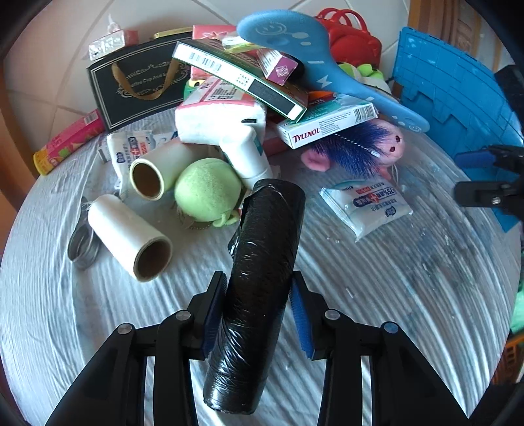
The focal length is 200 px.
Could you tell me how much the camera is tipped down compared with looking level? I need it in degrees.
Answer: 52
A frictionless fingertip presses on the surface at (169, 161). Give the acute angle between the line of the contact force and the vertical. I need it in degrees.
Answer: 53
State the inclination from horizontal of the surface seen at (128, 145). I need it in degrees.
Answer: 37
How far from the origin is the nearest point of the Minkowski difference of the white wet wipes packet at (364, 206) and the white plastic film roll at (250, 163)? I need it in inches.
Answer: 2.5
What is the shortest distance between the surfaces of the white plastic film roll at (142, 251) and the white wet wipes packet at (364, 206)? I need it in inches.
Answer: 6.5
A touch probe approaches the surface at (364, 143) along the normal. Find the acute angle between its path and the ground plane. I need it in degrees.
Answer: 35
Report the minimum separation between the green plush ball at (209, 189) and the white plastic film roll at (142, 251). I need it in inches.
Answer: 1.2
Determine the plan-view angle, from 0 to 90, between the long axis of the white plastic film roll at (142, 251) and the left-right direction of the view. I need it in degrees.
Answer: 29
